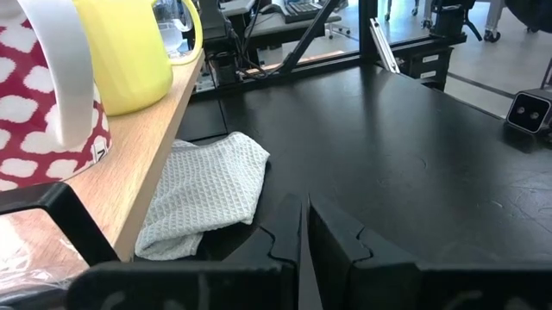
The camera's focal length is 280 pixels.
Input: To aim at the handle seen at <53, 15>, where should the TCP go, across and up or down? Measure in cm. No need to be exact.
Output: 9 to the left / 7 up
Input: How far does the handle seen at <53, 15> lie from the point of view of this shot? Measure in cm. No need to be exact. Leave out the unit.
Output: 10
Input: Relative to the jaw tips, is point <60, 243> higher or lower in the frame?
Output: lower
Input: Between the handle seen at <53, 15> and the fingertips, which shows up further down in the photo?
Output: the fingertips
